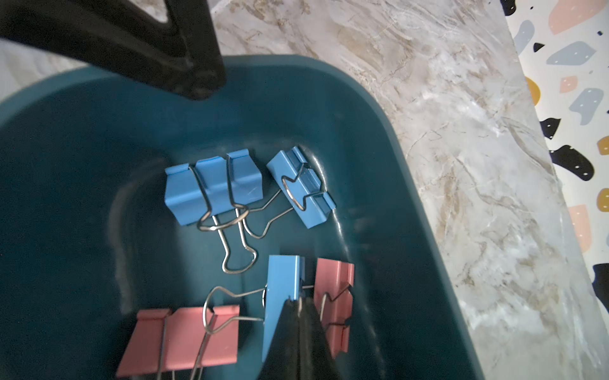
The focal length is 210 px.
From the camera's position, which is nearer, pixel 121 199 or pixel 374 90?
pixel 121 199

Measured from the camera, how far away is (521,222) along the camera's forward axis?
0.229 meters

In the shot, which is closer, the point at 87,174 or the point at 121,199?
the point at 87,174

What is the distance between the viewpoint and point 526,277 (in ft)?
0.703

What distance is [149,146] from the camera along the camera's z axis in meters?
0.118

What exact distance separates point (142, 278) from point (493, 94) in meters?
0.388

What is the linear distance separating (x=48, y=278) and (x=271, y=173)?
10.9 cm

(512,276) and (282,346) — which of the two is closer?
(282,346)

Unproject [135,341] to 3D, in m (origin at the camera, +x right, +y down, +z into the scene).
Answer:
(-0.078, 0.067, 0.101)

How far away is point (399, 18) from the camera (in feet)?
0.776

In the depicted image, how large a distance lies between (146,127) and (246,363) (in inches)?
5.27

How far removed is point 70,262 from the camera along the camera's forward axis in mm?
89

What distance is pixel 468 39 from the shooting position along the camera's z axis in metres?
0.271

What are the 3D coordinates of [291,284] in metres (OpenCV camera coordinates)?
(-0.004, 0.042, 0.101)

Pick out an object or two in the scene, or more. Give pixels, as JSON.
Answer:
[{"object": "blue binder clip", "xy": [283, 282]}]

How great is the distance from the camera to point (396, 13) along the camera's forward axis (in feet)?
0.778

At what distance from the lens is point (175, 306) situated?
4.72 inches

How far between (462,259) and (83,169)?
0.895 ft
